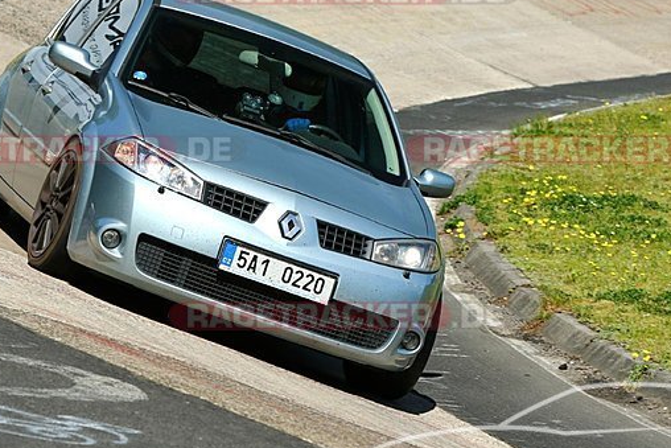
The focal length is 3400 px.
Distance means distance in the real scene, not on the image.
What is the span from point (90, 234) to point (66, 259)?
436 millimetres

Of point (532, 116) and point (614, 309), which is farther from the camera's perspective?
point (532, 116)

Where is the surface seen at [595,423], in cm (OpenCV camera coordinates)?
(142, 109, 1858)

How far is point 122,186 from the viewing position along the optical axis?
16281mm

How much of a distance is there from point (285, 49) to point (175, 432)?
7247mm

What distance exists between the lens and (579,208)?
28811 millimetres

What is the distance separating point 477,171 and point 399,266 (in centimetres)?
1598

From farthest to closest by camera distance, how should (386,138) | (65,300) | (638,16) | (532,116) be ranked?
1. (638,16)
2. (532,116)
3. (386,138)
4. (65,300)

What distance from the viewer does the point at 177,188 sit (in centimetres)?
1619

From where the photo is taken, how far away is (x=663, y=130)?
37.3m

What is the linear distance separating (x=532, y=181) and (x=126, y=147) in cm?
1489

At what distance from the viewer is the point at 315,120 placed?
61.3 feet

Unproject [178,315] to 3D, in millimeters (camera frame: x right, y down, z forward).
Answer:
(-788, 459, 17117)

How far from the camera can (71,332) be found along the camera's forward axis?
47.9 feet

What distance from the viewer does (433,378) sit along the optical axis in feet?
63.9

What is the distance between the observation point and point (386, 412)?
16621 mm

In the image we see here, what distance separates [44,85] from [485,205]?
10.0 m

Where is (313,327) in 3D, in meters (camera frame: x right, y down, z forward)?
(-0.10, 0.50, 16.35)

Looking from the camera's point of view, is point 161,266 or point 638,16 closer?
point 161,266

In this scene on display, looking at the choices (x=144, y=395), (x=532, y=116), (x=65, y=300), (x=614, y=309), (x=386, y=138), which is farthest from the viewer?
(x=532, y=116)

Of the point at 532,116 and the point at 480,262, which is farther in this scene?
the point at 532,116

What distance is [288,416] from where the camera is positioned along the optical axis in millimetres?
13745

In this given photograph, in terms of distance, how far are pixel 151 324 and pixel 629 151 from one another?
18.7m
